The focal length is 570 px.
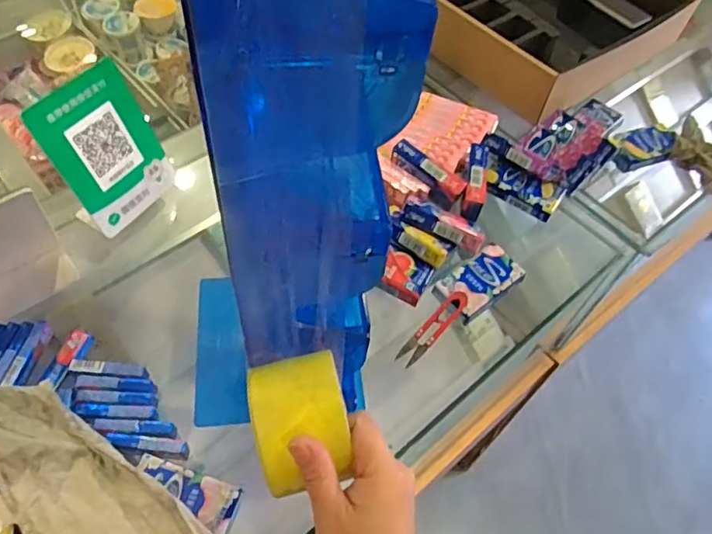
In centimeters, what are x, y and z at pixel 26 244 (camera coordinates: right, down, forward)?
(-34.8, -2.4, 59.0)

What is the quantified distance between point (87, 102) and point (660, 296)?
4.827 ft

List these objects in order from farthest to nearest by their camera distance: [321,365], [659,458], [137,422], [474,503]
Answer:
[659,458]
[474,503]
[137,422]
[321,365]

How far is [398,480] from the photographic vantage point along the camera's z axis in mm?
347

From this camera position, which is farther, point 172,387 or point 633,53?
point 633,53

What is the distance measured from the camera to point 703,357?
4.969ft

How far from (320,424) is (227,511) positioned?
6.46 inches

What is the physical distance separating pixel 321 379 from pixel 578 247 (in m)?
0.67

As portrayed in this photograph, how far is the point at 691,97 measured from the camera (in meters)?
1.12

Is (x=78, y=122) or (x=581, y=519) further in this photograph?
(x=581, y=519)

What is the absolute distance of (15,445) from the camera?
0.44 m

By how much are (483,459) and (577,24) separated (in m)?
0.91

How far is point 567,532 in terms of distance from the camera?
1.26m

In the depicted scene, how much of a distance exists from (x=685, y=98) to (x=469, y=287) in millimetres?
811

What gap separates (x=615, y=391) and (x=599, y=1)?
100.9 cm

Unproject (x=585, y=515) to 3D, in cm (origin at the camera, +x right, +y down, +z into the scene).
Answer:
(52.9, 57.5, 132.6)

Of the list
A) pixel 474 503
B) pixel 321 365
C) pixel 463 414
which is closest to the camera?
pixel 321 365

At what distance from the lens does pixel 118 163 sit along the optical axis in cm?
60.8

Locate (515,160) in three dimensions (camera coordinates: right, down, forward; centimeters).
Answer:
(18.6, -12.5, 67.1)

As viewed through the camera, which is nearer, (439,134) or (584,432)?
(439,134)

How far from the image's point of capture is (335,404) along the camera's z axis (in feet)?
1.18

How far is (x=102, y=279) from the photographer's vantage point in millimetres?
661

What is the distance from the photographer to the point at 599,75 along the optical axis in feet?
2.55
